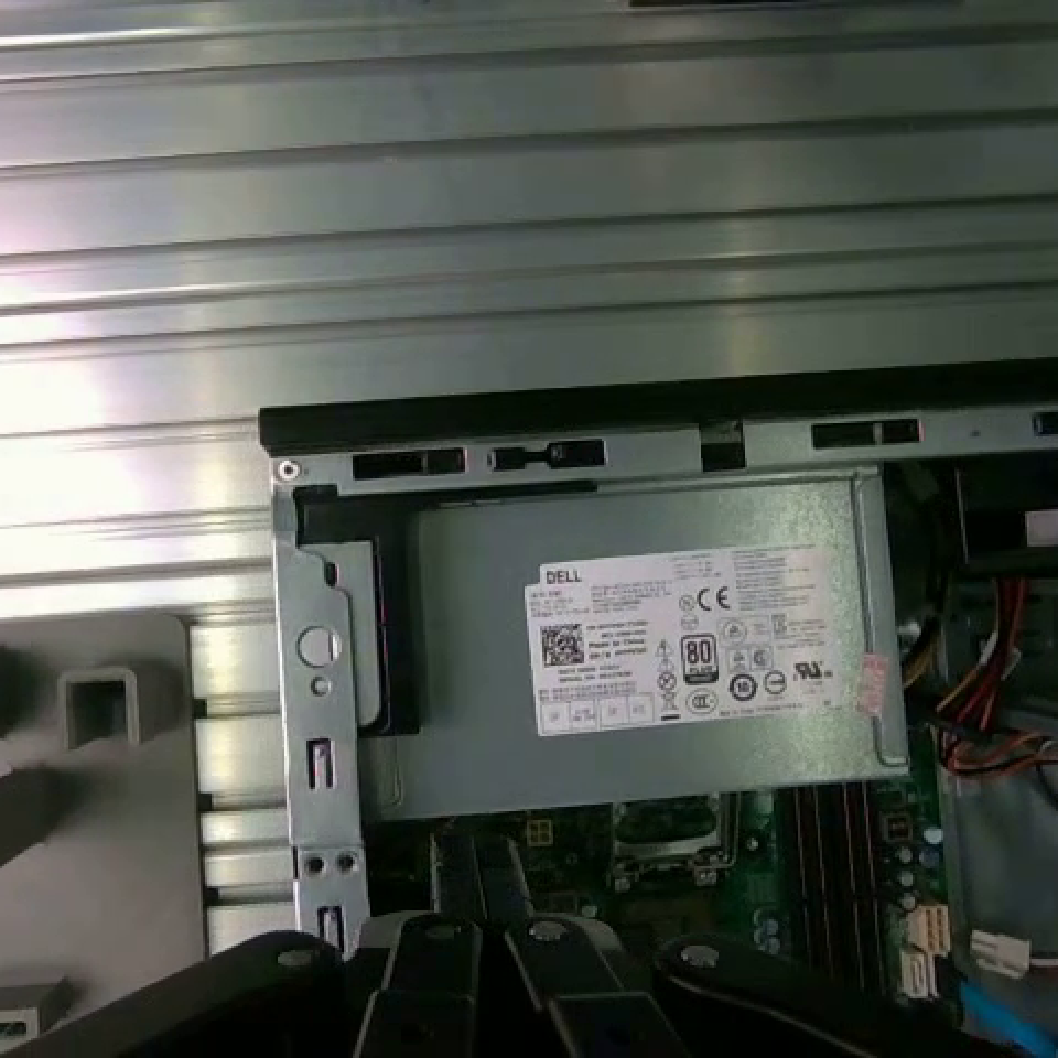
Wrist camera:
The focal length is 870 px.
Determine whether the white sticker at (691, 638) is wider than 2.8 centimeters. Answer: yes
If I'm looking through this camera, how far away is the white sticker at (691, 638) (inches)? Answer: around 8.6 inches
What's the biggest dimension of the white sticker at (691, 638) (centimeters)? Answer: around 7.6 centimeters
